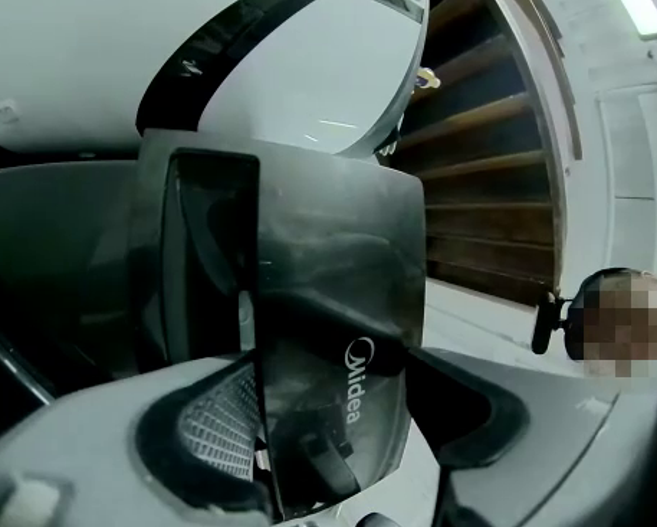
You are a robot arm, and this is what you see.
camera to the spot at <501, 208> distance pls It's roughly 1.068 metres from the lens.
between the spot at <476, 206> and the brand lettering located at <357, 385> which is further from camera The spot at <476, 206>, I'd say.
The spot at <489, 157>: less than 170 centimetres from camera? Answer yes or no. Yes
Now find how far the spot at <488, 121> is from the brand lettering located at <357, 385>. Estimated: 1.393 metres.
